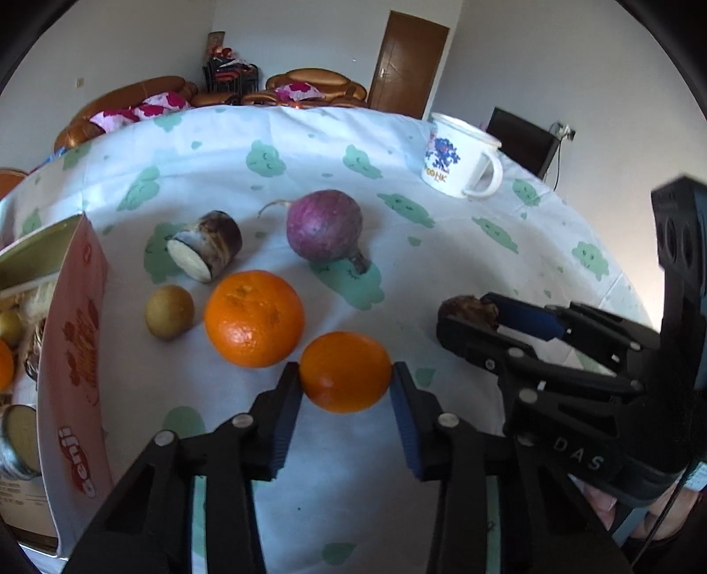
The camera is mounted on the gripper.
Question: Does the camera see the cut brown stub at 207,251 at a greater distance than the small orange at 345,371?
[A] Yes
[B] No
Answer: A

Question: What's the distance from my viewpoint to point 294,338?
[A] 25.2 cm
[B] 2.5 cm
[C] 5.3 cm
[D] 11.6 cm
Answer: D

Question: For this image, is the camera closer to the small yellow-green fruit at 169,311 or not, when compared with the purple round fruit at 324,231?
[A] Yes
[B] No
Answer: A

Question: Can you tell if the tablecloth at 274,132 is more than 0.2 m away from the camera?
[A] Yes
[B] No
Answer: A

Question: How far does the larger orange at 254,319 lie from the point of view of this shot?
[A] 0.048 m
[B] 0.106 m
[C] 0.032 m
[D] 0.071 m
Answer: B

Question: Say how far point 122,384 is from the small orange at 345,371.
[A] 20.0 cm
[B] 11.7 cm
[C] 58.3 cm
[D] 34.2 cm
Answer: B

